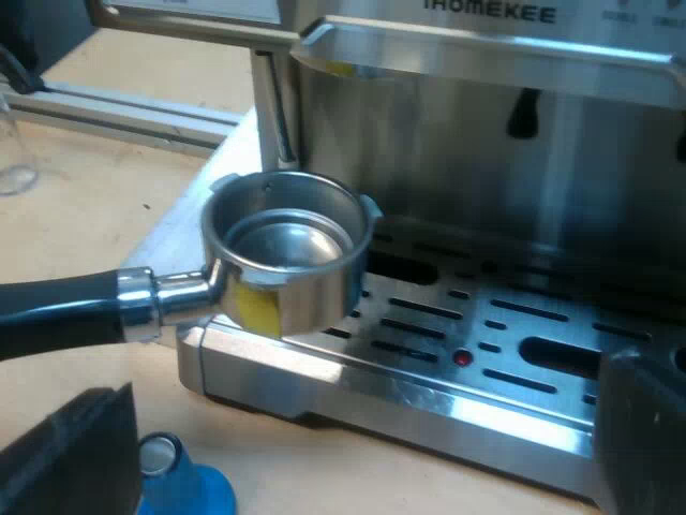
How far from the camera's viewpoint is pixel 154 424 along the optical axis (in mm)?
390

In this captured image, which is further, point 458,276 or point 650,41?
point 458,276

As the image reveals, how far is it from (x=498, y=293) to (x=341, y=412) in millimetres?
110

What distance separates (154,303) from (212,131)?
1.108ft

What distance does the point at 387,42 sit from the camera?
0.213 meters

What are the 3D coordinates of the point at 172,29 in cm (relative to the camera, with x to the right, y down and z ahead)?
(-6.5, -8.7, 23.9)

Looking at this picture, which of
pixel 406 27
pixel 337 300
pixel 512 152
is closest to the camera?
pixel 406 27

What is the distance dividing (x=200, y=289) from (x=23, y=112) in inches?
18.82

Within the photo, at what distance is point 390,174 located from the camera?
39.5 cm

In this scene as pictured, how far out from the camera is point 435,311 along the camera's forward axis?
1.199ft

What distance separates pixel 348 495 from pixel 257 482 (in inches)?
2.00

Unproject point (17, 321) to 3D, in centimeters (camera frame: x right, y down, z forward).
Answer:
(-11.2, 1.7, 22.1)

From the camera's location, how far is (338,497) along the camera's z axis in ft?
1.158

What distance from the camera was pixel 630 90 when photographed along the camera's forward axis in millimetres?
197

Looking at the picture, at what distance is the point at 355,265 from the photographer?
9.24 inches

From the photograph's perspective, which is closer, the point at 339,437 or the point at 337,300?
the point at 337,300

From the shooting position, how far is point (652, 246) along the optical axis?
1.194 feet
